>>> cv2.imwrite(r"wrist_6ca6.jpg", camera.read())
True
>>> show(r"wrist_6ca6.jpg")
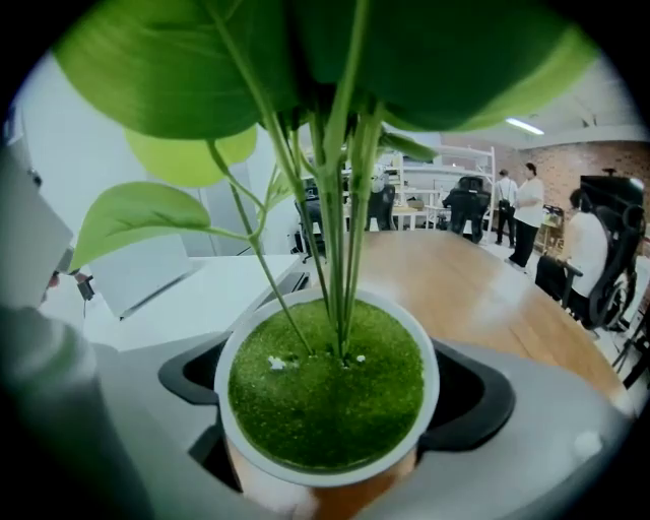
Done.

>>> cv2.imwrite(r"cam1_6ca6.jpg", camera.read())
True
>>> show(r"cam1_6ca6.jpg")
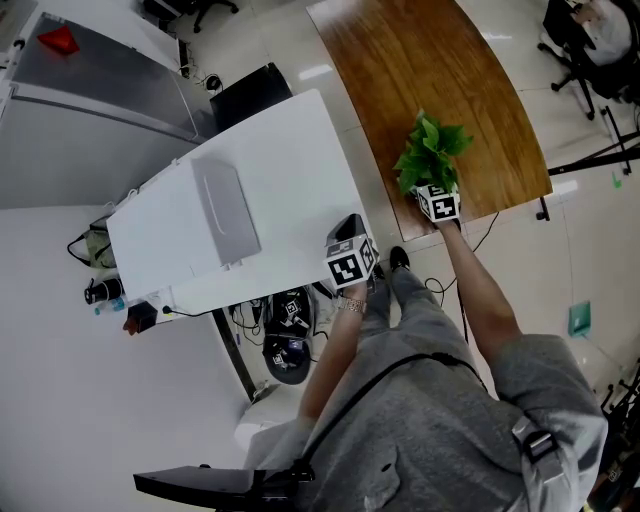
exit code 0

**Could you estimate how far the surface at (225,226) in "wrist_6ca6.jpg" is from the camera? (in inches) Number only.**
30.4

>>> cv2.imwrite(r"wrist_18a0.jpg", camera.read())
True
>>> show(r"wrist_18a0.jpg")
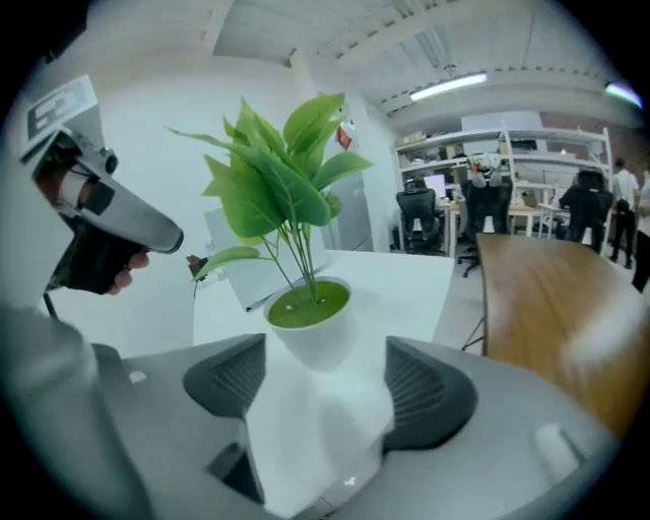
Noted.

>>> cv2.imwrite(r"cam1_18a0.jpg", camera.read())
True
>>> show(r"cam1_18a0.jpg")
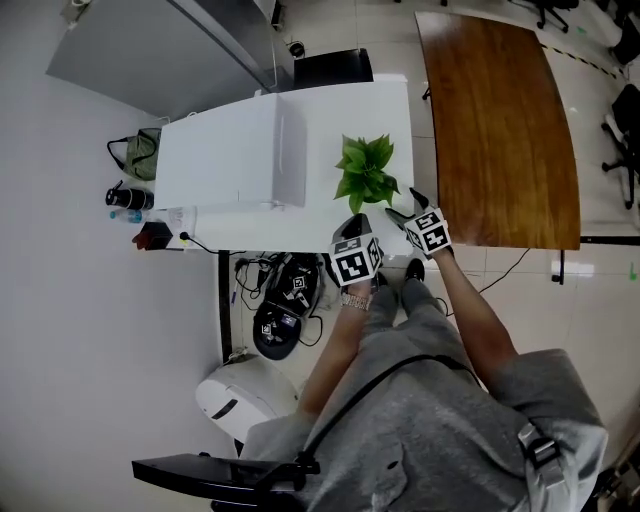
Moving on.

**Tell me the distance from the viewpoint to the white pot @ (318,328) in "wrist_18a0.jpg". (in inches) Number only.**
5.4

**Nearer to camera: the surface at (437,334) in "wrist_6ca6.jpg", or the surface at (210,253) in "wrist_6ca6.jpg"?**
surface at (437,334) in "wrist_6ca6.jpg"

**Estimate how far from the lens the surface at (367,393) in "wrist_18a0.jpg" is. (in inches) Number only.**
5.3

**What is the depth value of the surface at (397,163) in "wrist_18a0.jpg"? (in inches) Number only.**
93.4

